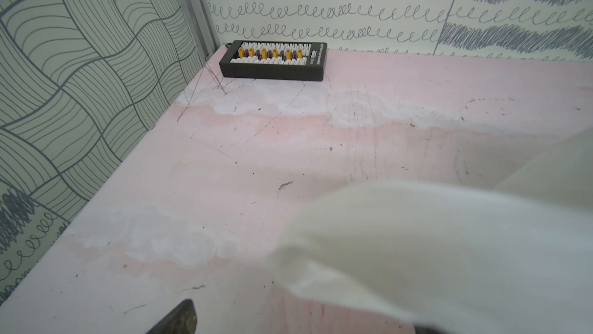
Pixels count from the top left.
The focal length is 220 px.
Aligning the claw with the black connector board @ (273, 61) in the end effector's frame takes 42 millimeters to the left and 93 millimeters up.
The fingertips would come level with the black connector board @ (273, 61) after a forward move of 278 millimeters.
